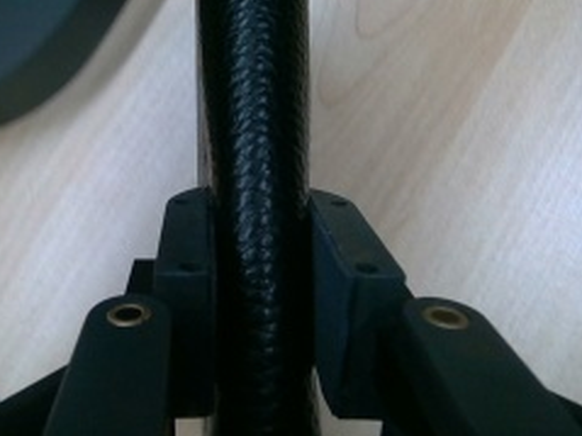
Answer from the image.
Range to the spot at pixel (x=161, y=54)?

0.207 m

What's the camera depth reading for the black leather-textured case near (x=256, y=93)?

0.095 m

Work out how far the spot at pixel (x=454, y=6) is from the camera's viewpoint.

0.204 m

